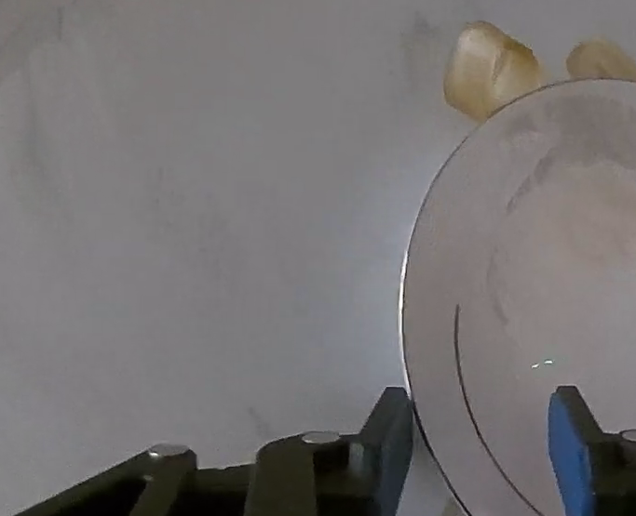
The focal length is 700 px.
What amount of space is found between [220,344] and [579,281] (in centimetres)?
9.8

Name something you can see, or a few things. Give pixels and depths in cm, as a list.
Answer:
- pale grey table (163,64): 19.4 cm
- white plate (627,305): 18.2 cm

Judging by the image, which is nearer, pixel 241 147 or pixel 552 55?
pixel 241 147

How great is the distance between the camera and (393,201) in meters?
0.193

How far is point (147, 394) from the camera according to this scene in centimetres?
16.9

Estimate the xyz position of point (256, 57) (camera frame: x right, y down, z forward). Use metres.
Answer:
(-0.020, -0.058, 0.199)

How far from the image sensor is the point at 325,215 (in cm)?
18.9

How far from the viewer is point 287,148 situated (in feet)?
0.633

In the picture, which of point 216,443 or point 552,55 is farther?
point 552,55

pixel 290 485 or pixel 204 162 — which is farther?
pixel 204 162

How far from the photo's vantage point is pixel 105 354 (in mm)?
170

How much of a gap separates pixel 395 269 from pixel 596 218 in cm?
5.9

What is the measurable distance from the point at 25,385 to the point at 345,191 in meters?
0.101

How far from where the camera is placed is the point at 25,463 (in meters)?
0.160

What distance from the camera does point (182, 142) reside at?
189 mm

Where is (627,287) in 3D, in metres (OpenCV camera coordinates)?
(0.087, 0.009, 0.183)

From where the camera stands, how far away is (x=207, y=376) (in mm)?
173

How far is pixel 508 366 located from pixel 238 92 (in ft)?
0.349
